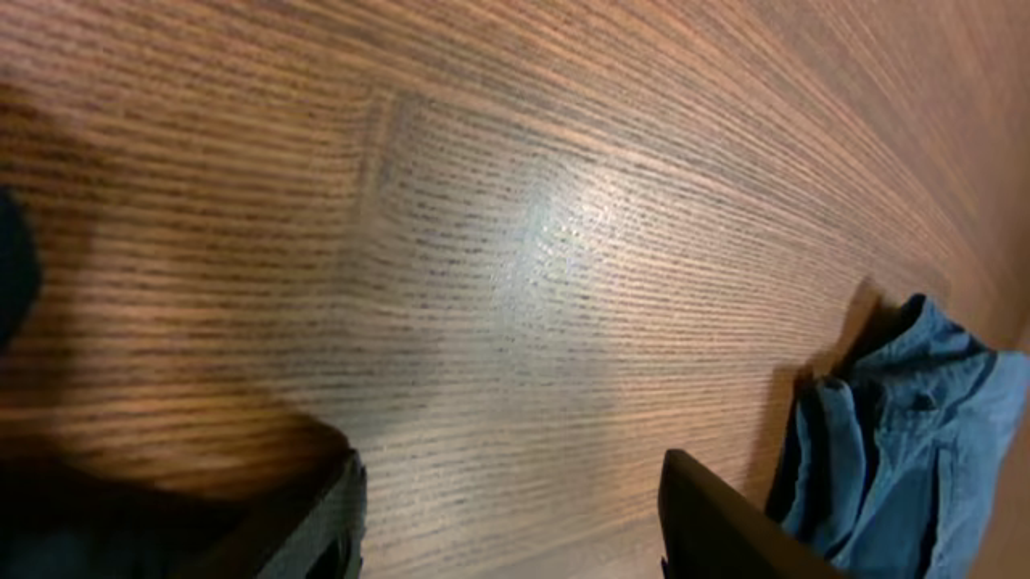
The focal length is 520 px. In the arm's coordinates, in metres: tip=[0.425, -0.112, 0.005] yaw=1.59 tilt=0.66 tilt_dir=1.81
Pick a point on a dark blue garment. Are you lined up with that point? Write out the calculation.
Dark blue garment: at (903, 425)
Where the gripper would land, going straight down: (452, 423)
Offset right in the picture ≈ 0.219 m
Offset up in the picture ≈ -0.070 m
Picture right, in the arm's axes = (cos(yaw), sin(yaw)) = (cos(1.59), sin(1.59)) = (-0.019, 1.000)
Picture up, in the arm's axes = (-sin(yaw), cos(yaw)) = (-1.000, -0.019)
Move = offset right × picture right + offset up × picture up = 0.219 × (-0.019, 1.000) + (-0.070) × (-1.000, -0.019) = (0.066, 0.220) m
New position = tip + move = (0.425, -0.112) + (0.066, 0.220) = (0.491, 0.108) m
Distance to move = √(0.066² + 0.220²) = 0.230 m
Lined up (within 0.02 m)? 0.230 ≥ 0.02, so no
